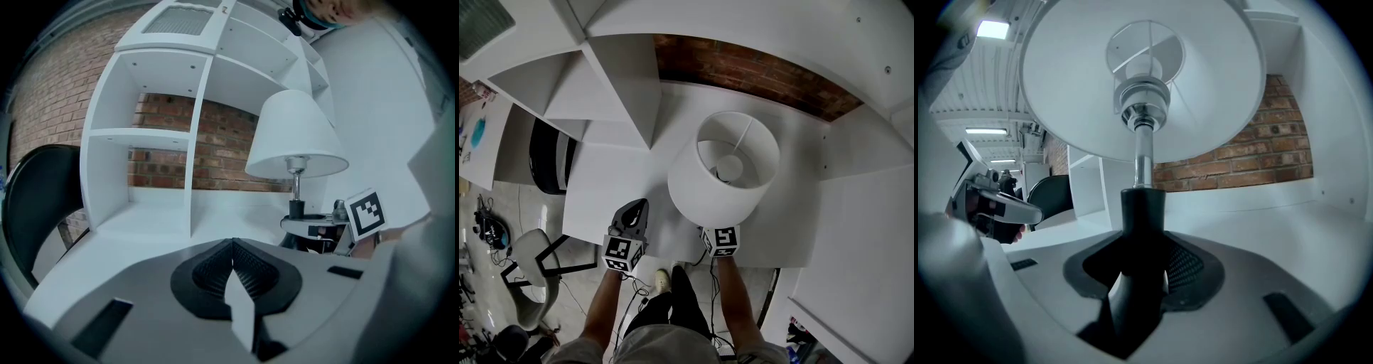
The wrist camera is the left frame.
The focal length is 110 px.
Q1. I need to know if the spot at pixel (281, 206) is closer than 1 meter to the camera. Yes or no?
A1. yes

Q2. Compare the spot at pixel (278, 251) with the spot at pixel (145, 152): which one is closer to the camera?
A2. the spot at pixel (278, 251)

Q3. Compute the depth of the spot at pixel (179, 205) in camera coordinates. [m] Roughly is fine.
A3. about 0.44 meters

Q4. Depth estimate for the spot at pixel (183, 174), please. [m] Roughly is fine.
A4. about 0.50 meters

Q5. Can you tell how far the spot at pixel (266, 91) is from the camera, in m? Roughly is fine.
A5. about 0.31 meters

Q6. Is the spot at pixel (305, 182) at less than 1.2 meters from the camera? Yes or no?
A6. yes

